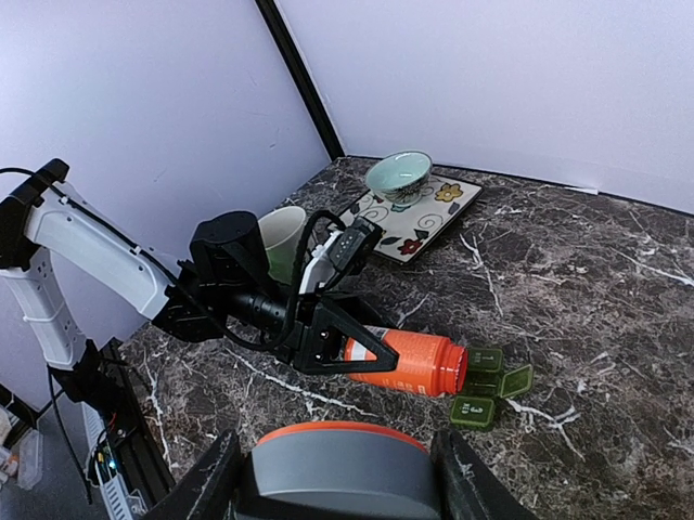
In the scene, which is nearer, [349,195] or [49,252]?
[49,252]

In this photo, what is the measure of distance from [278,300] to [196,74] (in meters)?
0.604

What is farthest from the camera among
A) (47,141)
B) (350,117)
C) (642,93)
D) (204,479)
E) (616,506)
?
(350,117)

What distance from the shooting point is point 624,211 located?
0.430m

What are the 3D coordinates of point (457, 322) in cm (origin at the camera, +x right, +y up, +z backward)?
(14.5, -7.4, -42.9)

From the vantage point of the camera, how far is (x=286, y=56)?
802mm

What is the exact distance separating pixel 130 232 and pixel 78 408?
1.243 ft

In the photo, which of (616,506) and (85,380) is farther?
(85,380)

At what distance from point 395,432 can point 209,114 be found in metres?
0.807

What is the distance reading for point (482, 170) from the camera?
0.670 metres

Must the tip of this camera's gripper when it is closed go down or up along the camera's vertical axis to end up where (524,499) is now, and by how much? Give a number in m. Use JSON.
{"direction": "down", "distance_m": 0.158}

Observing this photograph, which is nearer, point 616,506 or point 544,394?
point 616,506

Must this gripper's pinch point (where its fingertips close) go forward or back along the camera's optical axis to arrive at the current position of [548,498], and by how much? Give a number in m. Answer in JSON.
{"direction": "forward", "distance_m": 0.148}

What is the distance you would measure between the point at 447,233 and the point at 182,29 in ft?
2.220

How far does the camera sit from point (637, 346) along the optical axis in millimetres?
299

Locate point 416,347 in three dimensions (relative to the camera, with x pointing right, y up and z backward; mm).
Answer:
(66, -71, -298)

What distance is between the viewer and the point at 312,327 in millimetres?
311

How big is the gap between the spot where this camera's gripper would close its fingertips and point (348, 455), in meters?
0.027

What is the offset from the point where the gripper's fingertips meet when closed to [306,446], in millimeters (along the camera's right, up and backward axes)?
(-7, 13, 22)

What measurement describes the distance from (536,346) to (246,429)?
1.173 feet

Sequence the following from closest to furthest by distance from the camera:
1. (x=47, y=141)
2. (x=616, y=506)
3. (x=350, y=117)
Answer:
(x=616, y=506), (x=47, y=141), (x=350, y=117)

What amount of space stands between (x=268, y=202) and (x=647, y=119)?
31.53 inches

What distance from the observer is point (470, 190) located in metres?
0.590

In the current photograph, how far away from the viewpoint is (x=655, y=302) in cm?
31.9

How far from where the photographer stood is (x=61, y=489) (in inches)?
16.77

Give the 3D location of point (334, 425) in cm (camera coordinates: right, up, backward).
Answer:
(-0.1, -3.6, -7.7)

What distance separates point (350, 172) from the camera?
0.833 m
